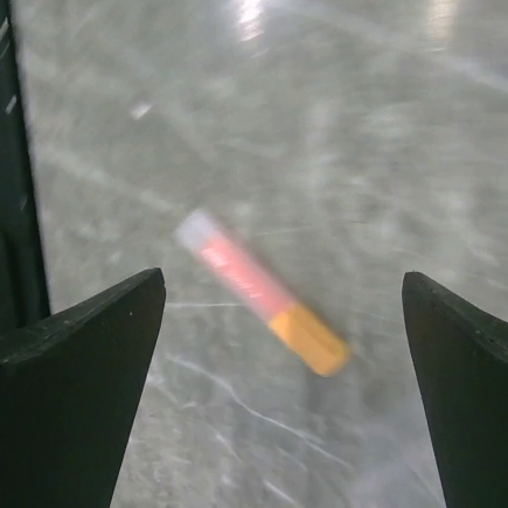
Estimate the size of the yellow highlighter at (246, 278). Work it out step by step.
Physical span ~ 12.2 cm
Edge pixels: (185, 221), (341, 367)
Span in the image = sqrt((341 - 185)**2 + (367 - 221)**2) = 214 px
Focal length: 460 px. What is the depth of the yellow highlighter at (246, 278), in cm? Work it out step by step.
Depth = focal length * physical span / span in the image = 460 * 12.2 / 214 = 26.2 cm
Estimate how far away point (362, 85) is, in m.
0.236
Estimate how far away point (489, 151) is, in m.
0.232
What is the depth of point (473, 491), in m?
0.090
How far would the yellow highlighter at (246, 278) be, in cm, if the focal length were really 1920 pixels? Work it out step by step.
Depth = focal length * physical span / span in the image = 1920 * 12.2 / 214 = 109.5 cm
